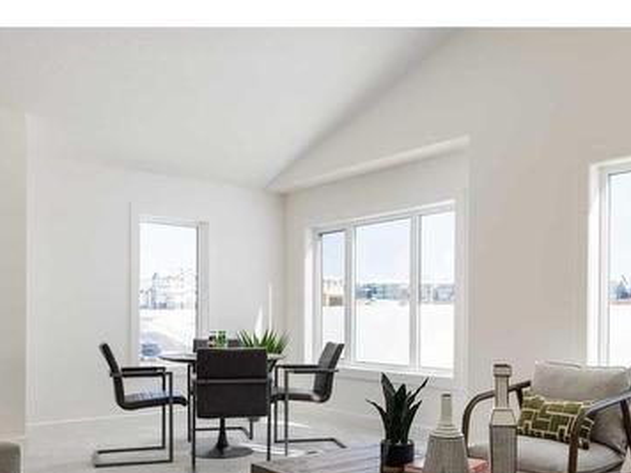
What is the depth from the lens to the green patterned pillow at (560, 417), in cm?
321.2
